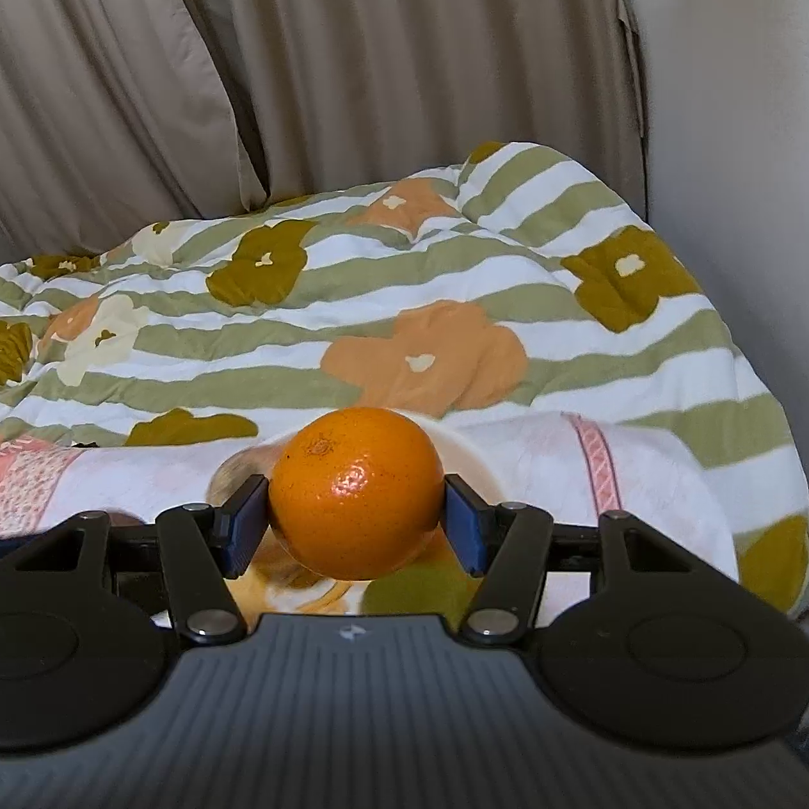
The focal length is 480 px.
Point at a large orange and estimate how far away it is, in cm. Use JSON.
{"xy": [356, 489], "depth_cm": 11.8}
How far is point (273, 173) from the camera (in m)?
1.183
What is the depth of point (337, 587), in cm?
25.3
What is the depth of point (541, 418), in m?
0.334
